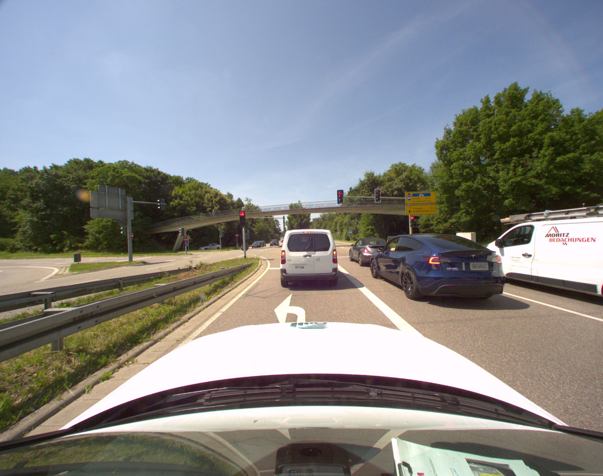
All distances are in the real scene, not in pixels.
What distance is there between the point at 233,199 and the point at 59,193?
40043 mm

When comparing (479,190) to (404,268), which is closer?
(404,268)

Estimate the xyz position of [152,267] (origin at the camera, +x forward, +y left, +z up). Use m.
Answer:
(15.93, 10.81, -2.13)

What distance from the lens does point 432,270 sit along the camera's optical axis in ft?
15.9

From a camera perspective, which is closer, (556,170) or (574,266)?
(574,266)

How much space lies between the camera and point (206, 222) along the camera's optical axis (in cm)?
4443

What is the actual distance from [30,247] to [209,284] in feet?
231

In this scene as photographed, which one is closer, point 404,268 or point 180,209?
point 404,268

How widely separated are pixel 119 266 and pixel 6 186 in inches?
2695

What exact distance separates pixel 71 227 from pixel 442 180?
66.7 metres

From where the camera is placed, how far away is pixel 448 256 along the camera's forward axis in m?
4.78

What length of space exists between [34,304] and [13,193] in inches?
3062

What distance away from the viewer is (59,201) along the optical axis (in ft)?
151

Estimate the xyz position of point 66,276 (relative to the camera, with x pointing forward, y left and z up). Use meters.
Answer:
(13.71, 14.55, -2.36)

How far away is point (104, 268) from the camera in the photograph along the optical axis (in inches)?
634

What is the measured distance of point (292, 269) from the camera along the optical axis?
680cm

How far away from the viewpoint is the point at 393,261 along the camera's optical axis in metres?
6.49

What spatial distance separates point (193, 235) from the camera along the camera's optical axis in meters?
52.7

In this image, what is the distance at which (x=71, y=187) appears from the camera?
45.1 m

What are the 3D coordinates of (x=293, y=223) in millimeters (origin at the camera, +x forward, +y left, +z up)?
(47211, 2523, 2736)

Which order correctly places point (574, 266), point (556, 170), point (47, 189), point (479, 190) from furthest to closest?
point (47, 189) > point (479, 190) > point (556, 170) > point (574, 266)

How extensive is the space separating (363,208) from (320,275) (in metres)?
30.5

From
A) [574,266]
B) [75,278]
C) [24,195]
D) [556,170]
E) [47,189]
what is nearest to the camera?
[574,266]
